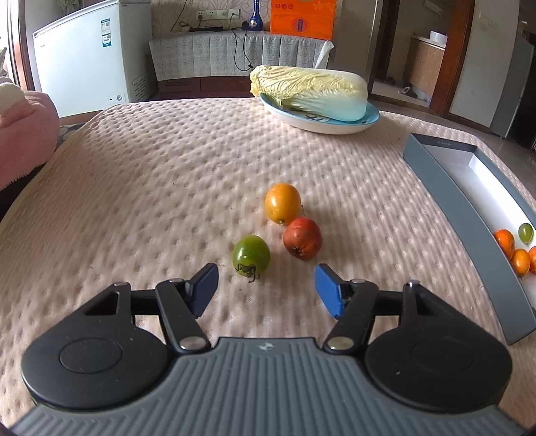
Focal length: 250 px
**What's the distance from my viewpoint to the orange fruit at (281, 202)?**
20.6 cm

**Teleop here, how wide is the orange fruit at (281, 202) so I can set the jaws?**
3.1 cm

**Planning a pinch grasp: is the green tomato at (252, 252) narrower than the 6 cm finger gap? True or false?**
true

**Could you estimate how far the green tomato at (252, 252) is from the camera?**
17.2 cm

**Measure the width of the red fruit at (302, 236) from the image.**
3.0 cm

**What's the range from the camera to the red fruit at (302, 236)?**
18.2 cm

